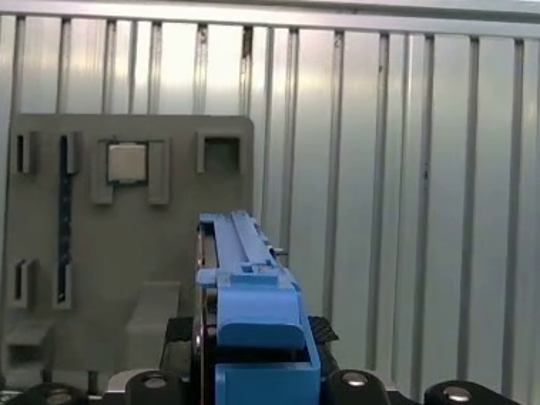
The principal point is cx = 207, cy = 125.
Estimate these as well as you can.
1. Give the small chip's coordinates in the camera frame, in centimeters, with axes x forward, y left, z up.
(47.5, 6.7, -3.0)
